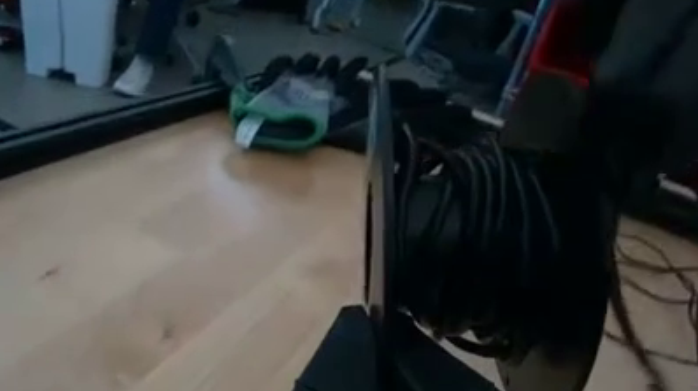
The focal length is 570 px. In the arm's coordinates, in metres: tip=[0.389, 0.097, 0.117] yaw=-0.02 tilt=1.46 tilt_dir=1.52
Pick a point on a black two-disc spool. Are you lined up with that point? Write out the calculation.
Black two-disc spool: pixel (546, 365)
Spot straight below the gripper: below the picture
Gap right in the picture ≈ 0.033 m
Gap up in the picture ≈ 0.000 m
Picture right, in the arm's axes = (cos(yaw), sin(yaw)) = (cos(-0.02), sin(-0.02)) = (1.000, -0.020)
Picture up, in the arm's axes = (-sin(yaw), cos(yaw)) = (0.020, 1.000)
Move = gap right * picture right + gap up * picture up = 0.033 * (1.000, -0.020) + 0.000 * (0.020, 1.000) = (0.033, -0.001) m
Target = tip + move = (0.389, 0.097) + (0.033, -0.001) = (0.422, 0.096) m
Distance to move = sqrt(0.033^2 + (-0.001)^2) = 0.033 m
Lined up (within 0.02 m)? 0.033 >= 0.02, so no
